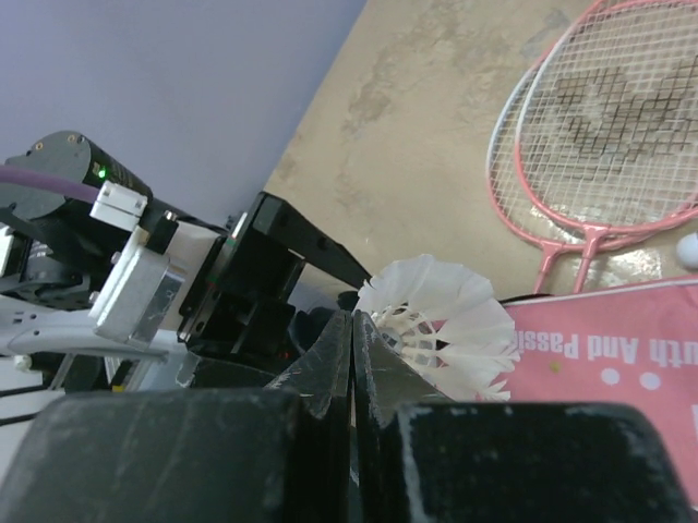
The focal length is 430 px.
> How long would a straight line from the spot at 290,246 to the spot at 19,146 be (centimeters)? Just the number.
55.3
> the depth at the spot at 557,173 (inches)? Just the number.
15.5
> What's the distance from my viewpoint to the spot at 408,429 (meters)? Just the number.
0.033
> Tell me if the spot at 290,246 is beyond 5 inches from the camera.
yes
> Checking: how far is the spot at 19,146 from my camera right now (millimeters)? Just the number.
573
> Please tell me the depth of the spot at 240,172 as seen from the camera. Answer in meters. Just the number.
0.757
